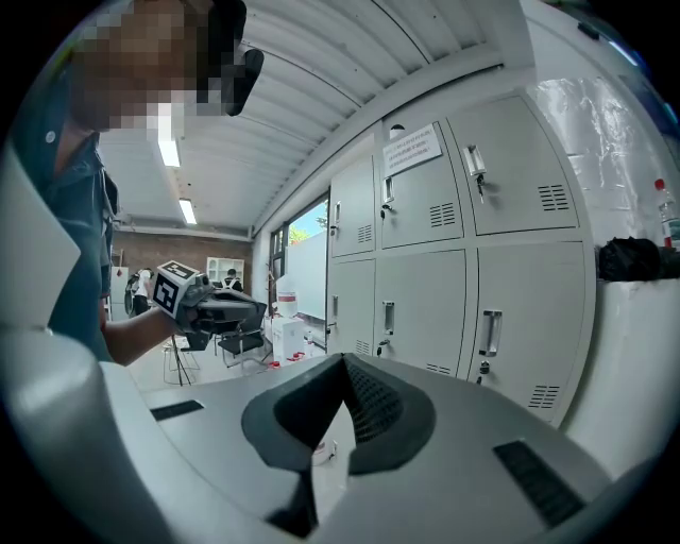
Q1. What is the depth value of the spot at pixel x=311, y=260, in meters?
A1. 2.571 meters

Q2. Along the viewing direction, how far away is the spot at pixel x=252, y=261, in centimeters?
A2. 444.8 centimeters

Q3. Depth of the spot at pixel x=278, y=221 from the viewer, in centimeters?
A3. 346.2 centimeters

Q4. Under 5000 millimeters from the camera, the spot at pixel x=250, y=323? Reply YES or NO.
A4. YES

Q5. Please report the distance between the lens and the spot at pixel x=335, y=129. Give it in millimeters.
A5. 1532 millimeters

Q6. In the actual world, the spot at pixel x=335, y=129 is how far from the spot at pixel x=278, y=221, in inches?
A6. 95.8 inches

